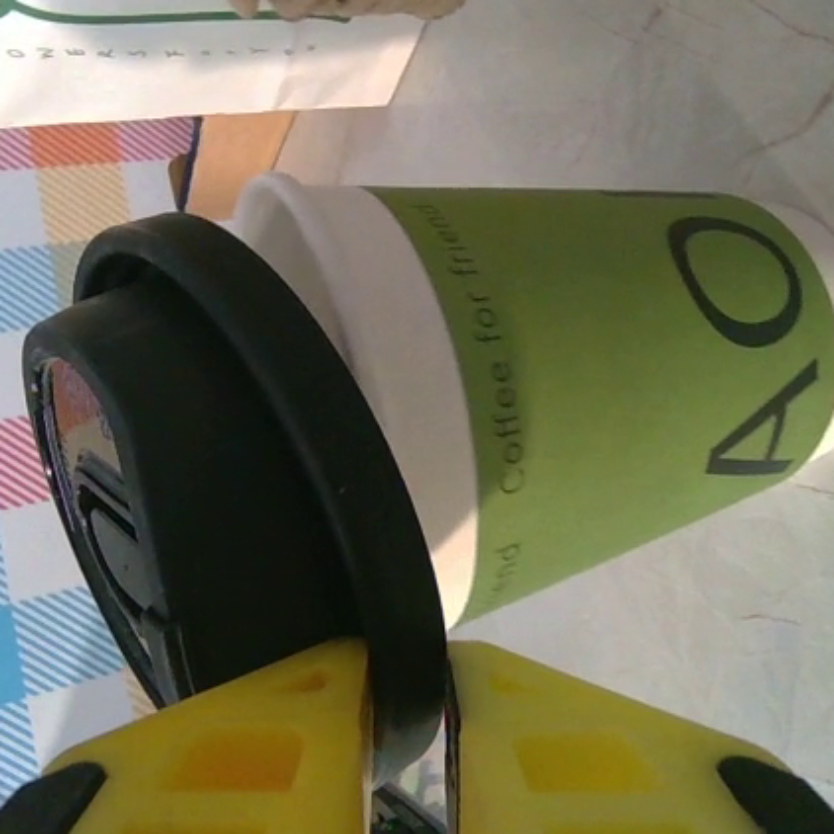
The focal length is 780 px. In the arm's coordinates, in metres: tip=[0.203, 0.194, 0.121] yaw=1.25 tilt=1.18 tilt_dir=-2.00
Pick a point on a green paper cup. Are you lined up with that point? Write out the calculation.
Green paper cup: at (591, 368)
Spot straight below the gripper: (408, 679)
Offset right in the picture ≈ -0.021 m, ignoring height (the point only appears right of the landing spot because of the viewpoint)
Offset up in the picture ≈ 0.027 m
Picture right, in the arm's axes = (cos(yaw), sin(yaw)) = (cos(1.25), sin(1.25)) = (0.315, 0.949)
Picture up, in the arm's axes = (-sin(yaw), cos(yaw)) = (-0.949, 0.315)
Move = offset right · picture right + offset up · picture up = -0.021 · (0.315, 0.949) + 0.027 · (-0.949, 0.315) = (-0.032, -0.011) m
Target = tip + move = (0.203, 0.194) + (-0.032, -0.011) = (0.171, 0.183) m
Length of the move = √((-0.032)² + (-0.011)²) = 0.034 m
Lined up (within 0.02 m)? 0.034 ≥ 0.02, so no
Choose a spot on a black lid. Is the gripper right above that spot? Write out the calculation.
Black lid: at (236, 506)
Spot straight below the gripper: (408, 679)
Offset right in the picture ≈ -0.011 m
Offset up in the picture ≈ 0.022 m
Picture right, in the arm's axes = (cos(yaw), sin(yaw)) = (cos(1.25), sin(1.25)) = (0.315, 0.949)
Picture up, in the arm's axes = (-sin(yaw), cos(yaw)) = (-0.949, 0.315)
Move = offset right · picture right + offset up · picture up = -0.011 · (0.315, 0.949) + 0.022 · (-0.949, 0.315) = (-0.024, -0.004) m
Target = tip + move = (0.203, 0.194) + (-0.024, -0.004) = (0.179, 0.190) m
Length of the move = √((-0.024)² + (-0.004)²) = 0.024 m
Lined up (within 0.02 m)? 0.024 ≥ 0.02, so no
